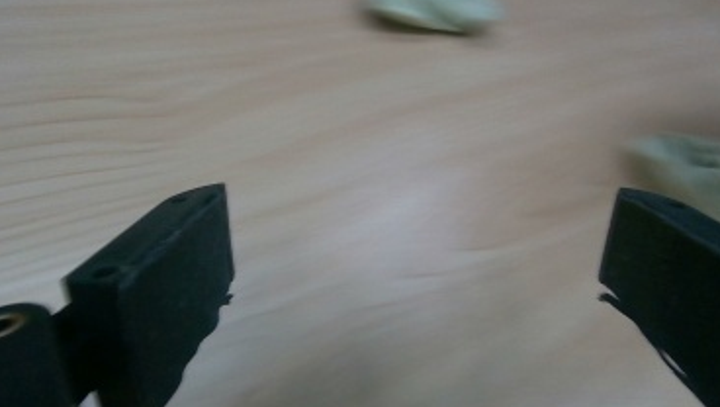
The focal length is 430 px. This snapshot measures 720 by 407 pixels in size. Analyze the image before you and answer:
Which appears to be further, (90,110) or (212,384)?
(90,110)

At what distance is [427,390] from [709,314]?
3.21 inches

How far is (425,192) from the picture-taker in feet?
0.588

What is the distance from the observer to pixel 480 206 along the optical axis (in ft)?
0.589

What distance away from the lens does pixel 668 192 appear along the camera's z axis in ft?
0.668

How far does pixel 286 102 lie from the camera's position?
202mm

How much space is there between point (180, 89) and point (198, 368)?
12.8 centimetres

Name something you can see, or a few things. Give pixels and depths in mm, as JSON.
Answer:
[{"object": "smaller cloth", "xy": [717, 177], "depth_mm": 198}]

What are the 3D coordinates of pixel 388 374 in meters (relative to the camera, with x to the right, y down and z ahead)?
(0.009, 0.052, 0.129)

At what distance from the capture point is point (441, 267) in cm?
15.7

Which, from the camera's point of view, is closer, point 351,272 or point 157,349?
point 157,349

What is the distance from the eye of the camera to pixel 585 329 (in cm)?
14.9

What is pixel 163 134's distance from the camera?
0.579ft

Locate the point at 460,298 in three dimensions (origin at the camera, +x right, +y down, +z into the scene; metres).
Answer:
(0.036, 0.033, 0.150)

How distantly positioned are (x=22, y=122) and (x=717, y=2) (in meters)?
0.610

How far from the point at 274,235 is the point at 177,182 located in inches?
1.71

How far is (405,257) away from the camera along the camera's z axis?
6.19 inches

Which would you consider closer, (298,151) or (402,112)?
(298,151)
